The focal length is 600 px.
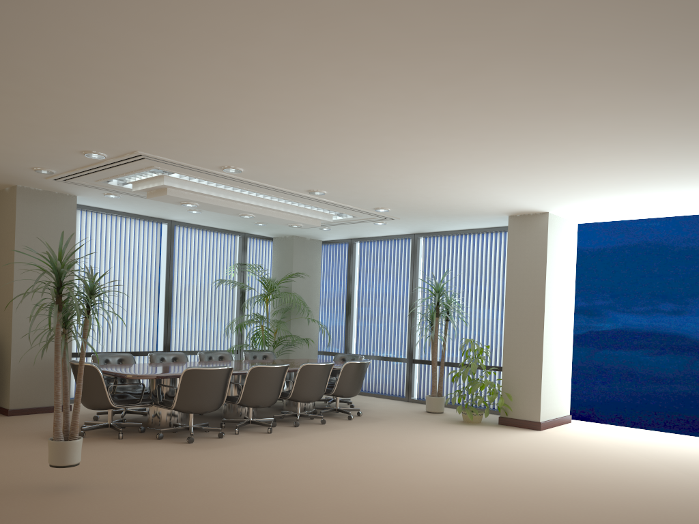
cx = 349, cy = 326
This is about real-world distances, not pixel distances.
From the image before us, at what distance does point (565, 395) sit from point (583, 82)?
237 inches

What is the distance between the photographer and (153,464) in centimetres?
570

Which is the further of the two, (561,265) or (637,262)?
(637,262)

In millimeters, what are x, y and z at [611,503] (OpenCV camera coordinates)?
(2172, 1471, 4994)

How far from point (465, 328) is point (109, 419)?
5.48 meters

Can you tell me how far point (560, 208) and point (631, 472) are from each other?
3.63 m

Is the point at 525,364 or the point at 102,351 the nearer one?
the point at 525,364

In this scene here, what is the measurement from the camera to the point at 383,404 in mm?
10372

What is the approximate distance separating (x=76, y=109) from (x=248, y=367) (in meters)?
4.06

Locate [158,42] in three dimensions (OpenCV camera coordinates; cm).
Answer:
(-114, -169, 358)

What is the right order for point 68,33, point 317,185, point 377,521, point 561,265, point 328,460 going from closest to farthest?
point 68,33, point 377,521, point 328,460, point 317,185, point 561,265

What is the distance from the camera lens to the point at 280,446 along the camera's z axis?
6.70 metres

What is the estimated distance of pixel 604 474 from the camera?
5976 millimetres

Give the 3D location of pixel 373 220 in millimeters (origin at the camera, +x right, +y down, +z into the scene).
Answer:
(371, -1668, 9472)

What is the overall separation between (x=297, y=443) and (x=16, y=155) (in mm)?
4338

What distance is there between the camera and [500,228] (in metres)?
9.75

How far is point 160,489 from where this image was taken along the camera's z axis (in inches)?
193

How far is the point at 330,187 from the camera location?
7.31m

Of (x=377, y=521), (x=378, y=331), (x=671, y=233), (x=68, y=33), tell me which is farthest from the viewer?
(x=671, y=233)

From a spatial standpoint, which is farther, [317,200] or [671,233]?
[671,233]

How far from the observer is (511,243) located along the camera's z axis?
8.71 meters

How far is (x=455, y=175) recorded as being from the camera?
6508 mm

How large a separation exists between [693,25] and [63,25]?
11.2 ft
